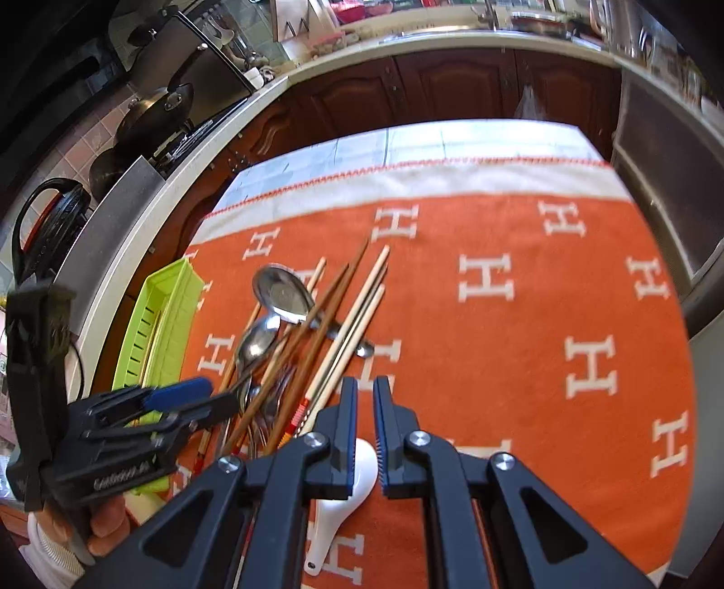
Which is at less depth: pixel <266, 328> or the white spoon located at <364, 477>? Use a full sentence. In the depth comparison of pixel <266, 328> and the white spoon located at <364, 477>, the closer one is the white spoon located at <364, 477>.
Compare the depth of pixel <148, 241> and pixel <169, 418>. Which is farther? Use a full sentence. Of pixel <148, 241> and pixel <169, 418>, the camera is farther from pixel <148, 241>.
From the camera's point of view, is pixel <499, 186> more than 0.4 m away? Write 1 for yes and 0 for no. 0
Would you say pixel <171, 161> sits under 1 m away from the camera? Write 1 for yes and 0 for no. 1
